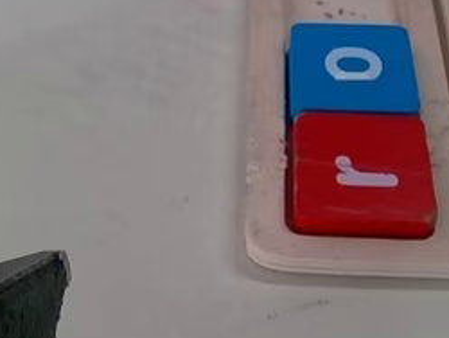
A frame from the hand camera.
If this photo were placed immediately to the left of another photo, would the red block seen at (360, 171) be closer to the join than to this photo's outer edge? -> yes
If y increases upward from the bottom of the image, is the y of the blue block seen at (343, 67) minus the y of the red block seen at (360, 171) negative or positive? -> positive
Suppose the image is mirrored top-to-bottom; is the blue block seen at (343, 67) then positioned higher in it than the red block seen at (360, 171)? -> no
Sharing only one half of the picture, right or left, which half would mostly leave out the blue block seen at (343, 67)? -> left
